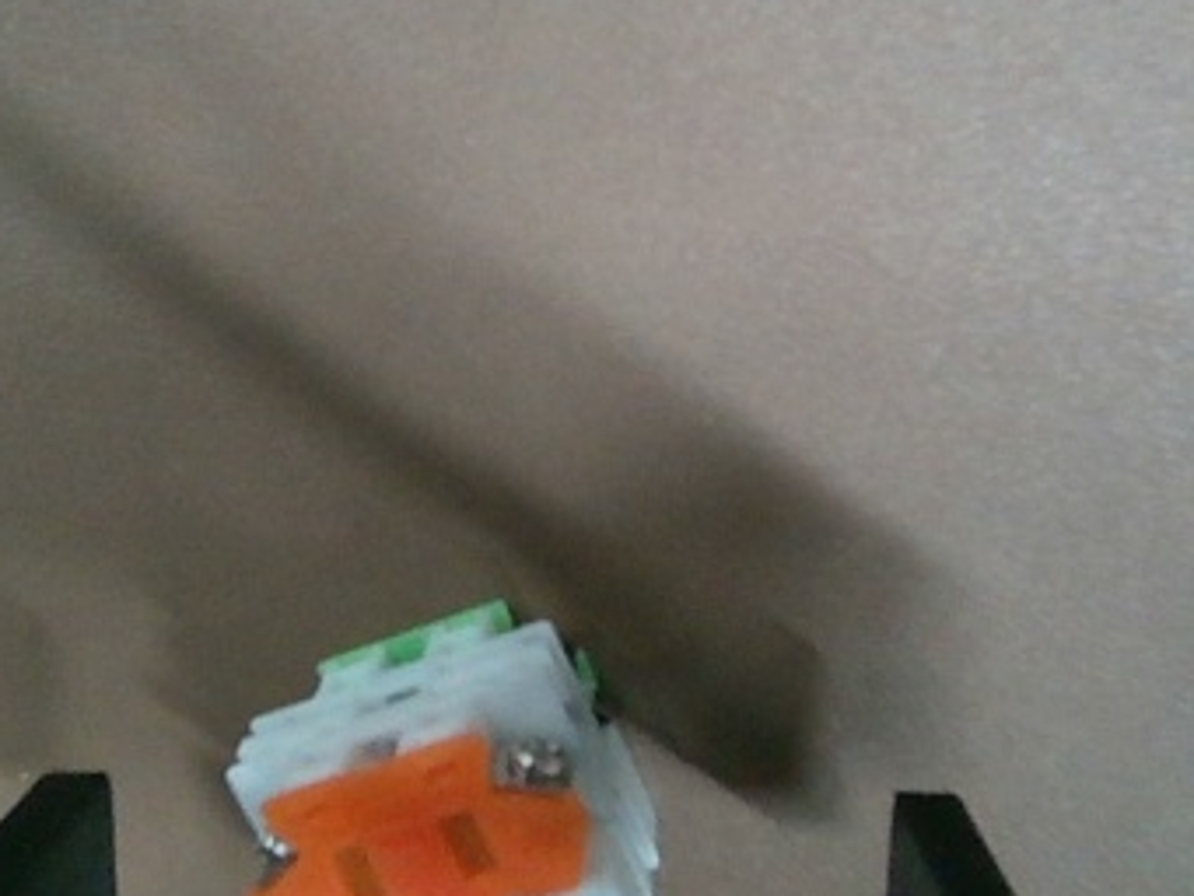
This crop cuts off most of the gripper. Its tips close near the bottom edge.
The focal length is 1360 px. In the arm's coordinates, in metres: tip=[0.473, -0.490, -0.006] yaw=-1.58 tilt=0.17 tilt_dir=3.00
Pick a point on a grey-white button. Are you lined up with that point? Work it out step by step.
Grey-white button: at (460, 852)
Going straight down, the gripper lands at: (503, 871)
Gap right in the picture ≈ -0.001 m
Gap up in the picture ≈ 0.022 m
Picture right, in the arm's axes = (cos(yaw), sin(yaw)) = (cos(-1.58), sin(-1.58)) = (-0.009, -1.000)
Picture up, in the arm's axes = (-sin(yaw), cos(yaw)) = (1.000, -0.009)
Move = gap right · picture right + gap up · picture up = -0.001 · (-0.009, -1.000) + 0.022 · (1.000, -0.009) = (0.022, 0.001) m
Goal = tip + move = (0.473, -0.490) + (0.022, 0.001) = (0.495, -0.489) m
Length of the move = √(0.022² + 0.001²) = 0.022 m
Lined up (within 0.02 m)? 0.022 ≥ 0.02, so no
